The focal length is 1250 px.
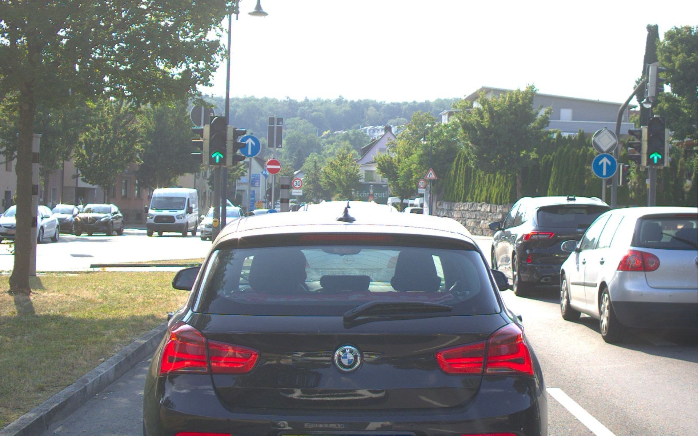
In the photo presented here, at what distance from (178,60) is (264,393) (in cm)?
1199

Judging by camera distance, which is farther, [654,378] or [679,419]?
[654,378]

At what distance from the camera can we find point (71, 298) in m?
17.3

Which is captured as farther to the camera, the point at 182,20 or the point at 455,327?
the point at 182,20

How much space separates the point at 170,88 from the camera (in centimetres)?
1697

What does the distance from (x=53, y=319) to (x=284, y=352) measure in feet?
32.5

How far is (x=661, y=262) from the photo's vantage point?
12.6 metres

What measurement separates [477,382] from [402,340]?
338mm

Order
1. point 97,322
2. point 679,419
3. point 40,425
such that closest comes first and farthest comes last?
point 40,425 < point 679,419 < point 97,322

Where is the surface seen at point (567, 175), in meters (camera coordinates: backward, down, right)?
(-59.81, -1.83, 10.59)

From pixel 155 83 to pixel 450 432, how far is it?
12779mm

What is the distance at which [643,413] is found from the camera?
9.00 meters

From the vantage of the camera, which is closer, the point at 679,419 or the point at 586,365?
the point at 679,419

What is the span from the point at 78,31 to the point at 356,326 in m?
12.1

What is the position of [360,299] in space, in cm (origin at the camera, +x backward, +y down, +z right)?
(-538, 37, 6)

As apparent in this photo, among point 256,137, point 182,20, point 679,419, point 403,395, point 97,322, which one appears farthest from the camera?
point 256,137

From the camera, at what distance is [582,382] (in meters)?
10.5

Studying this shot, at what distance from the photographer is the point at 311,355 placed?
487cm

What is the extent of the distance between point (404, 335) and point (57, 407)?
4.09 meters

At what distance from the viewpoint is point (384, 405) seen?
481 cm

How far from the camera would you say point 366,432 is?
15.7 ft

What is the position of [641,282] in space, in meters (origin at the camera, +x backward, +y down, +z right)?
(-12.78, 0.70, 3.03)

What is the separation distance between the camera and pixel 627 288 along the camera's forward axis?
13065 millimetres
